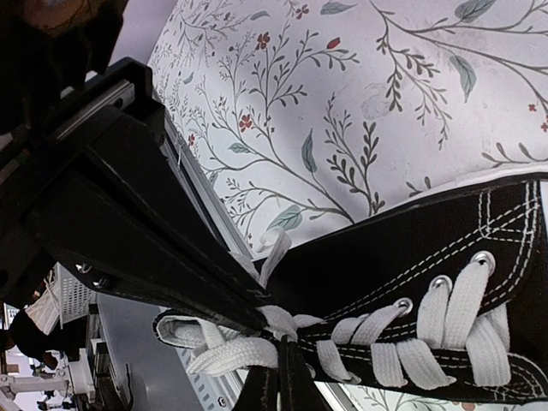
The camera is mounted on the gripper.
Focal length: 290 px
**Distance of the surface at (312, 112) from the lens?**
About 0.183 m.

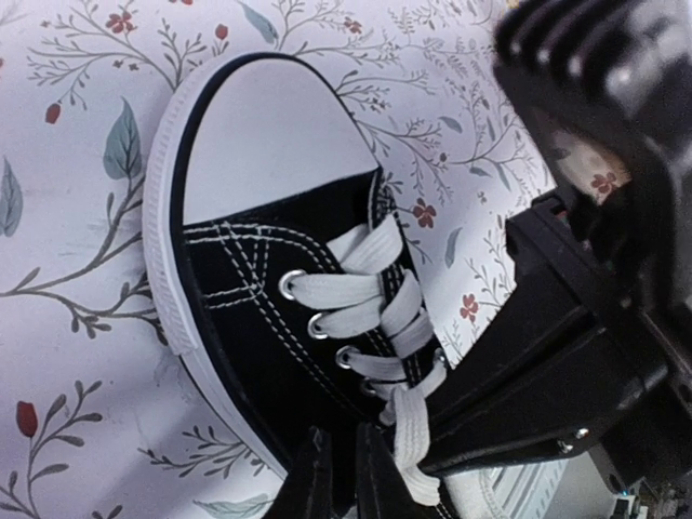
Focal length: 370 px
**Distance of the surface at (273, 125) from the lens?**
About 0.099 m.

